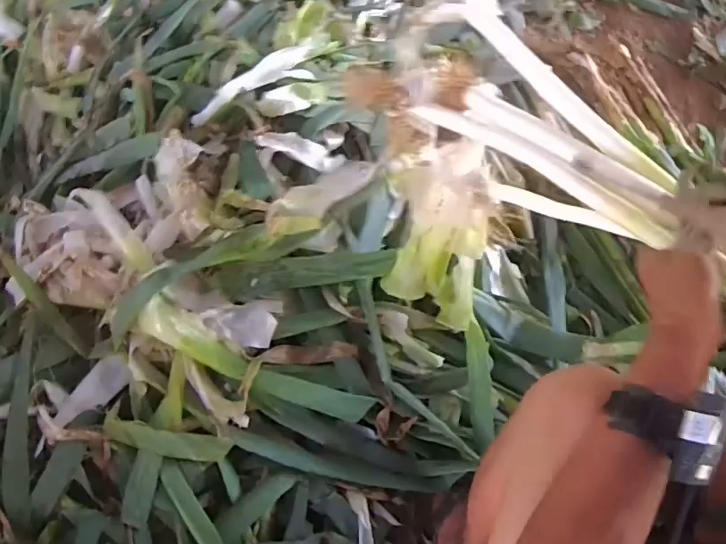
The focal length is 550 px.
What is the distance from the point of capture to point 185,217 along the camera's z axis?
0.693 meters

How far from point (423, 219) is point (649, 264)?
27.4 cm

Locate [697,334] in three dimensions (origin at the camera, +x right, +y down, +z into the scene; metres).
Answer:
(0.245, 0.055, 0.357)

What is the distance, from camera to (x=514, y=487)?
0.429 meters

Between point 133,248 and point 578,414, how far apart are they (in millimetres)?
566

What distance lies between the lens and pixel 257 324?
2.283 feet

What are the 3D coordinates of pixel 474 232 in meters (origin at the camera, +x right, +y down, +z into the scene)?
(0.138, -0.049, 0.670)

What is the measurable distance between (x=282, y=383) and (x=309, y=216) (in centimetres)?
22.0

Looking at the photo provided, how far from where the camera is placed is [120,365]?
67.9cm

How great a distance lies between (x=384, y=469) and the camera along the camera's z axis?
2.573 feet

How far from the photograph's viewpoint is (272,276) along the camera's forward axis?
714 mm

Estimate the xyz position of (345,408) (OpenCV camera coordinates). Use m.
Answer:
(-0.032, 0.182, 0.730)

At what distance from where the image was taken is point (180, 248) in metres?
0.697

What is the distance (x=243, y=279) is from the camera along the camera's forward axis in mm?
707

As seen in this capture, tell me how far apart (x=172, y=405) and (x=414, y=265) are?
1.194 ft

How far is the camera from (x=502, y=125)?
1.560 feet

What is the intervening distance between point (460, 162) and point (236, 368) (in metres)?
0.377
